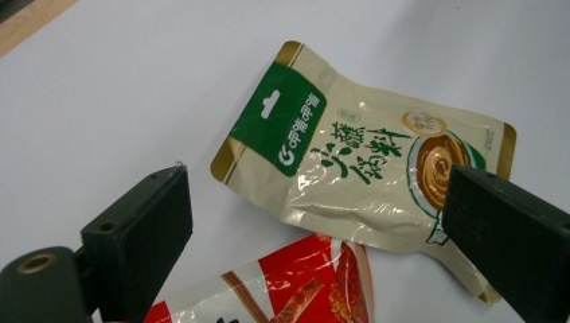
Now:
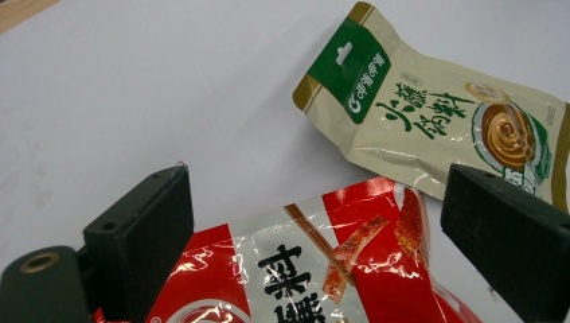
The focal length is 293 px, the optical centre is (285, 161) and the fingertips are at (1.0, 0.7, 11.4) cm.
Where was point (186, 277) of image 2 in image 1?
out of view
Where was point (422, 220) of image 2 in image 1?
[361, 277]
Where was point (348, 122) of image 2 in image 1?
[278, 179]
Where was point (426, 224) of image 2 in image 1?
[368, 280]
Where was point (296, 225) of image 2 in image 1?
[234, 294]
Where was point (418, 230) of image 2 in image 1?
[354, 292]
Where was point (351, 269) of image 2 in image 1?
out of view
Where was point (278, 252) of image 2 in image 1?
out of view
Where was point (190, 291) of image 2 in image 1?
out of view
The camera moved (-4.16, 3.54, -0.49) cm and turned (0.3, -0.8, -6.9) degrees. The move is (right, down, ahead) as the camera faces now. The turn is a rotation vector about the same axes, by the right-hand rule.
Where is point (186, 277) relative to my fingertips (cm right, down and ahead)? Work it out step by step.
Same point in image 1: out of view, so can't triangulate
Depth ≈ 16.2 cm
Right of the camera = (x − centre x) × depth ÷ focal length = (186 − 285) × 16.2 ÷ 293 = -5.5 cm
Down from the camera = (y − centre y) × depth ÷ focal length = (277 − 161) × 16.2 ÷ 293 = 6.4 cm
Offset = (right, down, depth) − fingertips = (-5.5, 6.4, 16.2) − (1.0, 0.7, 11.4) = (-6.5, 5.7, 4.8) cm
Is that point where the fingertips would close? no
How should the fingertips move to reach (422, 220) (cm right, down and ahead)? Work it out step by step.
Same point in image 1: (361, 277)
Lens distortion: small
With the camera's turn undone = (361, 277) rotated by (-0.3, 0.8, 6.9) degrees = (351, 288)
Disparity in x = 351 − 422 = -71 px
Pixels from centre = 351 − 285 = 66 px
Depth = (focal length × move right − pixels from centre × move ahead) ÷ disparity = (293 × (-4.16) − 66 × (-0.49)) ÷ (-71) = (-1218.88 − (-32.34)) ÷ (-71) = -1186.54 ÷ (-71) = 16.7 cm
Right of the camera = (x − centre x) × depth ÷ focal length = (422 − 285) × 16.7 ÷ 293 = 7.8 cm
Down from the camera = (y − centre y) × depth ÷ focal length = (220 − 161) × 16.7 ÷ 293 = 3.4 cm
Offset = (right, down, depth) − fingertips = (7.8, 3.4, 16.7) − (1.0, 0.7, 11.4) = (6.8, 2.7, 5.3) cm
Is that point where the fingertips would close? no
